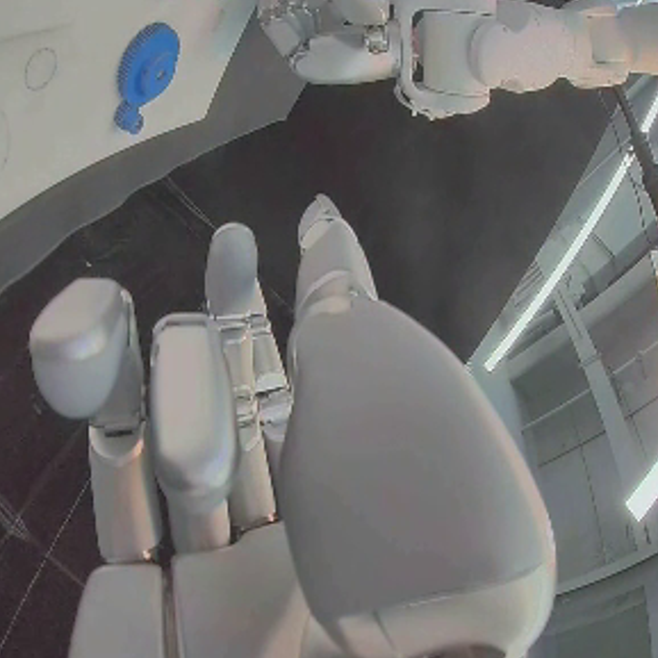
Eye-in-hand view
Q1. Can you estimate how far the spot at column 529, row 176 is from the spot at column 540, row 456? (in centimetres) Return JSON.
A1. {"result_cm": 200.8}

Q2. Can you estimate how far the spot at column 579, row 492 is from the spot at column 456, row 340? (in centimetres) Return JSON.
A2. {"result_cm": 165.4}

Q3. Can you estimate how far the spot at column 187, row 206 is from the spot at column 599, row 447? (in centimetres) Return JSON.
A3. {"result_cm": 275.1}

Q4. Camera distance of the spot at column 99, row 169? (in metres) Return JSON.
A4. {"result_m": 0.233}

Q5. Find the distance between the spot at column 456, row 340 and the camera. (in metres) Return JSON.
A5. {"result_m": 1.161}

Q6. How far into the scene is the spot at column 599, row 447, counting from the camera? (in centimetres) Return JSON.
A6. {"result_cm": 169.3}

